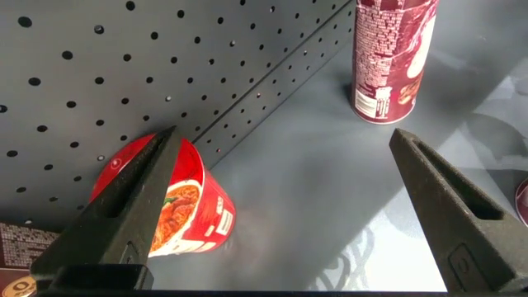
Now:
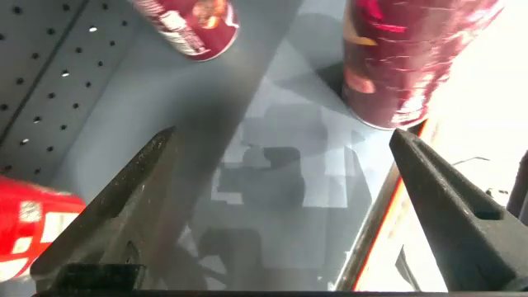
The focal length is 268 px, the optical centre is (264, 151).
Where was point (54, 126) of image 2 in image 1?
[230, 133]
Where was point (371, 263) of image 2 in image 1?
out of view
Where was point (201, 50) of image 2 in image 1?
[381, 116]
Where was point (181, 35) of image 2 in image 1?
[379, 103]
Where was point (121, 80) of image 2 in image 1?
[289, 112]
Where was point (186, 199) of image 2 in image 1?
[336, 236]
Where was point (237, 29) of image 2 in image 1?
[412, 107]
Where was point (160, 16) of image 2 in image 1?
[378, 88]
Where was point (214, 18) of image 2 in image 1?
[408, 97]
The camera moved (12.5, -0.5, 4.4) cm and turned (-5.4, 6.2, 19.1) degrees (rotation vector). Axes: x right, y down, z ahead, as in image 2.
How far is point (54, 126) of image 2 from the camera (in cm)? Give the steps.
Same point in image 1: (230, 133)
Lens distortion: small
Corrected for the turn = (230, 133) rotated by (5.4, -6.2, -19.1) degrees = (192, 125)
Shift in x = 192 − 54 = 138 px
Pixels from centre = 192 − 264 = -72 px
Depth = (focal length × move right − pixels from centre × move ahead) / shift = (268 × 12.5 − (-72) × 4.4) / 138 = (3350 − (-316.8)) / 138 = 3666.8 / 138 = 26.6 cm
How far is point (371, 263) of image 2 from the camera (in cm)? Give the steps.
Same point in image 1: out of view, so can't triangulate
Estimated depth ≈ 17.5 cm
